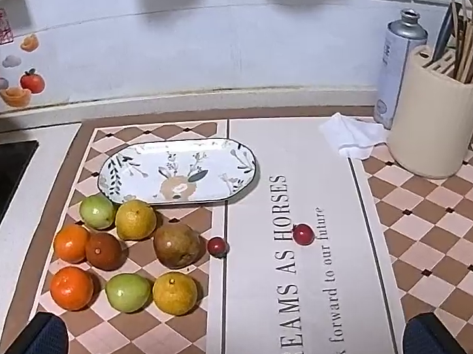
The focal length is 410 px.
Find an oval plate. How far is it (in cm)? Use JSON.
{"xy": [232, 165], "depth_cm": 72.2}
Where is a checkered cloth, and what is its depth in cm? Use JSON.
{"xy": [454, 227], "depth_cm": 60.6}
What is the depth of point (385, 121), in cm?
78.1
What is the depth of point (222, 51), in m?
0.77
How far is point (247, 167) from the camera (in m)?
0.70
